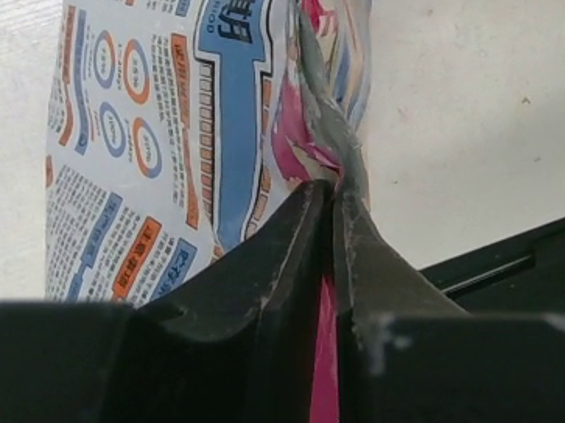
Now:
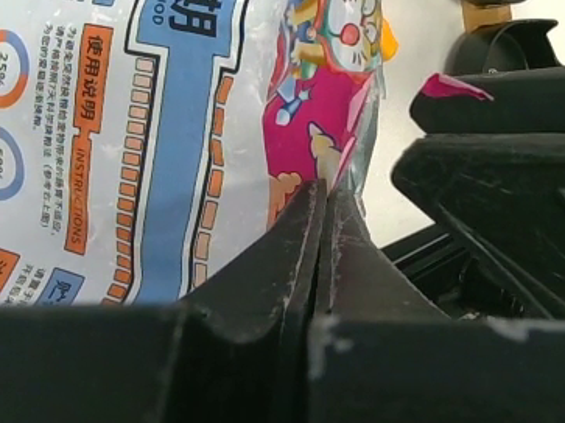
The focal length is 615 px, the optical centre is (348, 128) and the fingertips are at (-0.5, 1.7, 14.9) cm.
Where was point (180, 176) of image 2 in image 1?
[241, 171]
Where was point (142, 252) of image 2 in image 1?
[220, 241]
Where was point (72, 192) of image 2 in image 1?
[186, 175]
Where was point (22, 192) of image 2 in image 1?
[162, 172]
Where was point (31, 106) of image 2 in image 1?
[155, 103]
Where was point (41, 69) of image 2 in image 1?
[154, 72]
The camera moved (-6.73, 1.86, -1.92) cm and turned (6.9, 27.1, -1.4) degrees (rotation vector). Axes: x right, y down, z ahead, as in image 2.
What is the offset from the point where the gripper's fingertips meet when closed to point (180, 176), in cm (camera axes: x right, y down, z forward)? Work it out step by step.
In image 1: (241, 171)
Lens distortion: small
With the camera's turn undone = (241, 171) rotated by (-6.9, -27.1, 1.4) degrees = (-124, 260)
Disparity in x = -124 - 180 = -304 px
Pixels from centre = -124 - 348 = -472 px
Depth = (focal length · move right - pixels from centre · move ahead) / disparity = (615 · (-6.73) - (-472) · (-1.92)) / (-304) = (-4138.95 - 906.24) / (-304) = -5045.19 / (-304) = 16.6 cm
Right of the camera = (x - centre x) · depth / focal length = (180 - 348) · 16.6 / 615 = -4.5 cm
Down from the camera = (y - centre y) · depth / focal length = (176 - 128) · 16.6 / 615 = 1.3 cm
Offset = (right, down, depth) - fingertips = (-4.5, 1.3, 16.6) - (-0.5, 1.7, 14.9) = (-4.0, -0.4, 1.7) cm
Between the fingers? maybe
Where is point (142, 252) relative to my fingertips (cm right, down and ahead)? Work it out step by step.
In image 1: (220, 241)
Lens distortion: small
With the camera's turn undone = (220, 241) rotated by (-6.9, -27.1, 1.4) degrees = (-166, 354)
Disparity in x = -166 - 142 = -308 px
Pixels from centre = -166 - 348 = -514 px
Depth = (focal length · move right - pixels from centre · move ahead) / disparity = (615 · (-6.73) - (-514) · (-1.92)) / (-308) = (-4138.95 - 986.88) / (-308) = -5125.83 / (-308) = 16.6 cm
Right of the camera = (x - centre x) · depth / focal length = (142 - 348) · 16.6 / 615 = -5.6 cm
Down from the camera = (y - centre y) · depth / focal length = (252 - 128) · 16.6 / 615 = 3.3 cm
Offset = (right, down, depth) - fingertips = (-5.6, 3.3, 16.6) - (-0.5, 1.7, 14.9) = (-5.1, 1.6, 1.7) cm
Between the fingers? no
